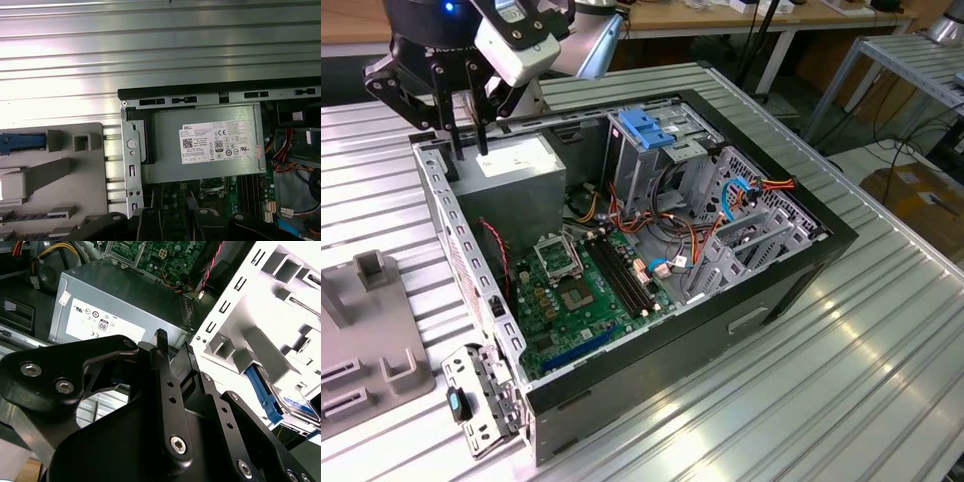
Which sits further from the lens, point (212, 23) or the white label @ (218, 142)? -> point (212, 23)
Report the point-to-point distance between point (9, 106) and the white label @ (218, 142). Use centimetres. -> 38.1 centimetres
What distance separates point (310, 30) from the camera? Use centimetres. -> 39.5 centimetres
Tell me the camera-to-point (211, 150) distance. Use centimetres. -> 21.7 centimetres
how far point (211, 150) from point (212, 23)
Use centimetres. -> 28.6 centimetres
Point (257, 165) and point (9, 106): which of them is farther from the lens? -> point (9, 106)
